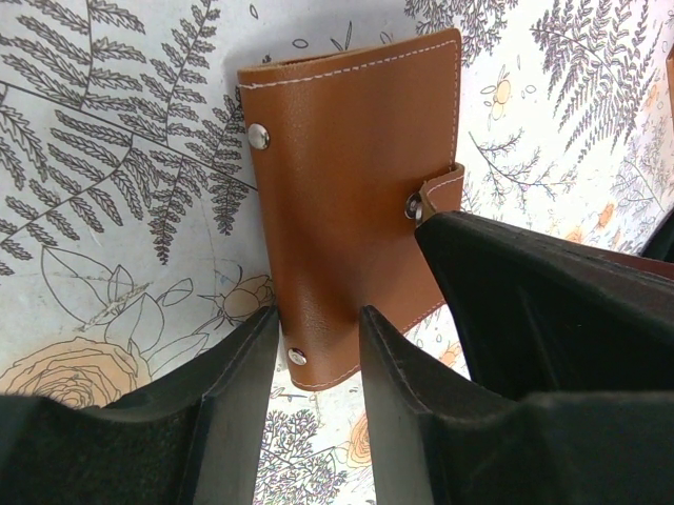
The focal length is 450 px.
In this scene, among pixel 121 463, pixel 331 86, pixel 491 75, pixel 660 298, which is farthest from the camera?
pixel 491 75

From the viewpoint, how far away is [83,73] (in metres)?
0.093

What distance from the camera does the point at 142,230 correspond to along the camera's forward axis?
0.113m

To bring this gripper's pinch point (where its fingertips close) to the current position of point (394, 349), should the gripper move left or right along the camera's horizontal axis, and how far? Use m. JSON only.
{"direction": "right", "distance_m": 0.020}

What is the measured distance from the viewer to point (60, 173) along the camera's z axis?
96mm

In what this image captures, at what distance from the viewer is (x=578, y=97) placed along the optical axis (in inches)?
9.35

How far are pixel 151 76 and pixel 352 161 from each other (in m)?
0.055

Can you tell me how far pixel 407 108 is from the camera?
0.447ft

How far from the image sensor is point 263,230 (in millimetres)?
137

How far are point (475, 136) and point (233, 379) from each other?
149mm

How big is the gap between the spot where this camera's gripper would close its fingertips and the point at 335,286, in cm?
1.4

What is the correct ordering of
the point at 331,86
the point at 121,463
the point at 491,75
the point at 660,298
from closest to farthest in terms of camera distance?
the point at 121,463, the point at 660,298, the point at 331,86, the point at 491,75

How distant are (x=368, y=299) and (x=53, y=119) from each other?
103 mm

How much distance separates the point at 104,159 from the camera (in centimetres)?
10.1

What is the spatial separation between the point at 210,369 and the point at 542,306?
3.10 inches

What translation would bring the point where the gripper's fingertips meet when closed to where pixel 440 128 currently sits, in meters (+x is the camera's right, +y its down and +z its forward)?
(0.041, -0.061, 0.001)

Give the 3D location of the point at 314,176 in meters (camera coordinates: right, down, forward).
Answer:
(-0.006, -0.020, 0.121)

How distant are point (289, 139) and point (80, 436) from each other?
88 millimetres

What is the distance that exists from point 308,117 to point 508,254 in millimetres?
61

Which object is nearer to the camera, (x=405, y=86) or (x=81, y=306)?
(x=81, y=306)

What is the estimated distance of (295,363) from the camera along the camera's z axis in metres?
0.151

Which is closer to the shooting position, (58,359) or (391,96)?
(58,359)

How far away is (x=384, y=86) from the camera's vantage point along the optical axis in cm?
12.7

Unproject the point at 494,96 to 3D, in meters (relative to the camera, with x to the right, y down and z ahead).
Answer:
(0.065, -0.065, 0.189)

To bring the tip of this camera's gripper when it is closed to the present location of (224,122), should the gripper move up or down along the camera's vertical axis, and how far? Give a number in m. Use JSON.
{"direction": "up", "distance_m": 0.054}

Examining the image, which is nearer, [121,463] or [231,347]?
[121,463]

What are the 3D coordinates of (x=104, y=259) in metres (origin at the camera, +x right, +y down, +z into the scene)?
(-0.057, 0.002, 0.109)
